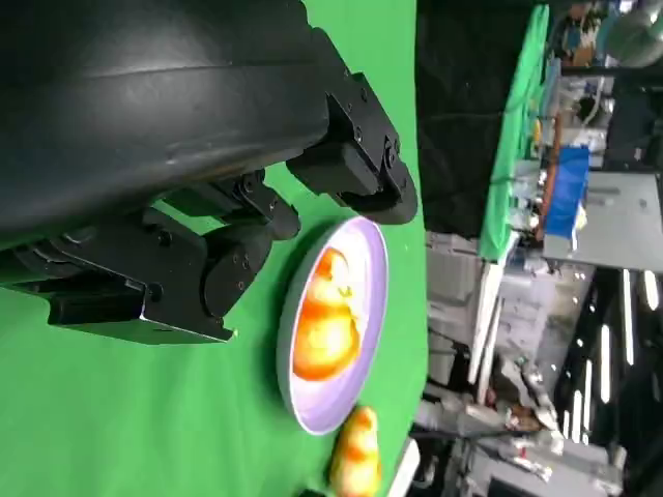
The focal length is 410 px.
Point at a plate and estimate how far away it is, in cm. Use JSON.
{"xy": [312, 409], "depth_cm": 36.7}
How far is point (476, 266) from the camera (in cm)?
136.0
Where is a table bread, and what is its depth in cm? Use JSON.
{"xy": [354, 467], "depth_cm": 43.9}
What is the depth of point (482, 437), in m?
2.48
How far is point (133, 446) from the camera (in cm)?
20.5
